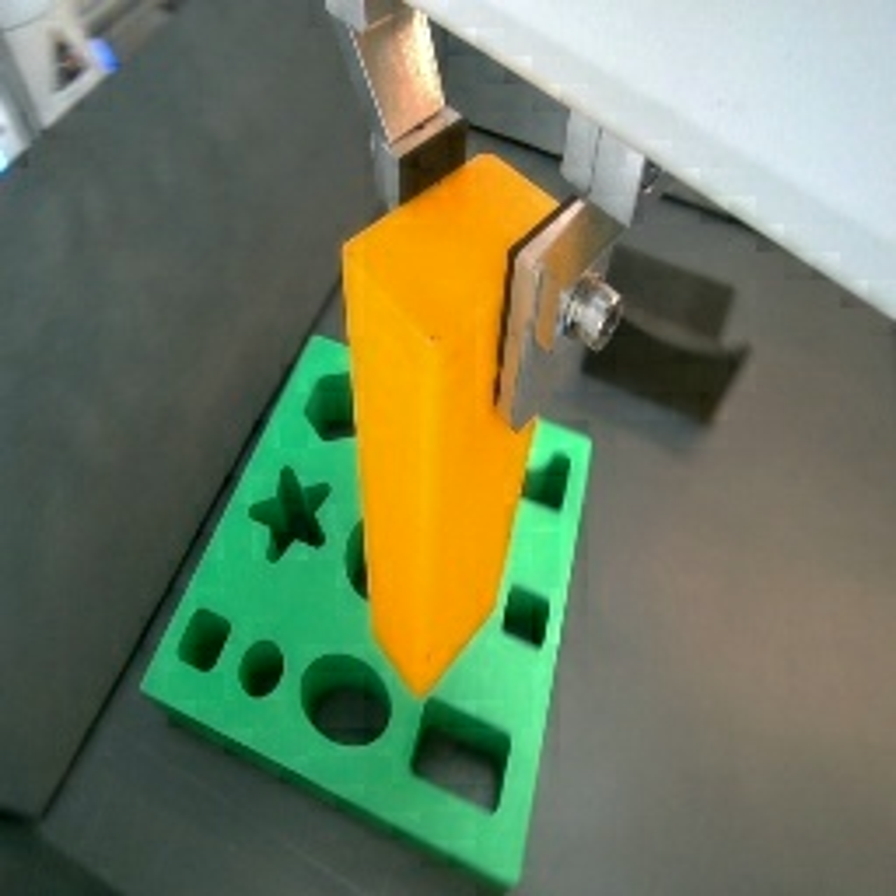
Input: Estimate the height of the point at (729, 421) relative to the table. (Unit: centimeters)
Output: 0.0 centimetres.
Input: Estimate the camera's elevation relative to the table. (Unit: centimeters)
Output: 37.5 centimetres.
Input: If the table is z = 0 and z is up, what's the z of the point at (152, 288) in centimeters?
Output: 9.2 centimetres.
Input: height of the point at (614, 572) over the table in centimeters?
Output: 0.0 centimetres.
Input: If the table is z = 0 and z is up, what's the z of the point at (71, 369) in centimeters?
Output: 9.9 centimetres.
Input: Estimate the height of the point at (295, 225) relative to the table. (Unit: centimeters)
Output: 4.7 centimetres.
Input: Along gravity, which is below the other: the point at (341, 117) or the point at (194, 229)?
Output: The point at (341, 117).
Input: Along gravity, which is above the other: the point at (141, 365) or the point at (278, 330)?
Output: The point at (141, 365).
